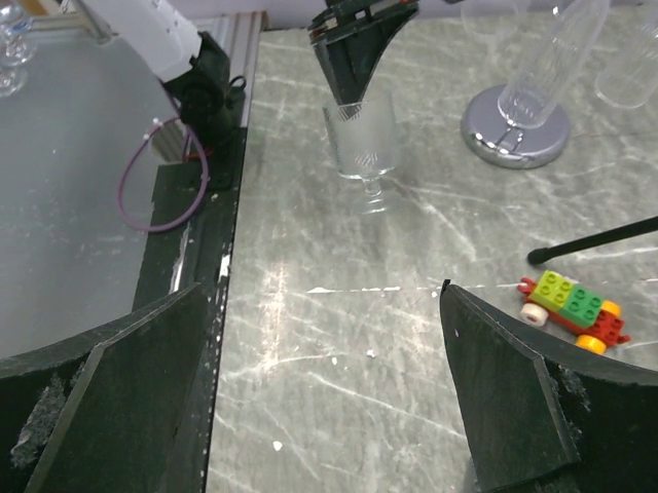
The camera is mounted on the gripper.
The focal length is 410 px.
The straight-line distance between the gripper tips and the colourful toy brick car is 37.3 centimetres.
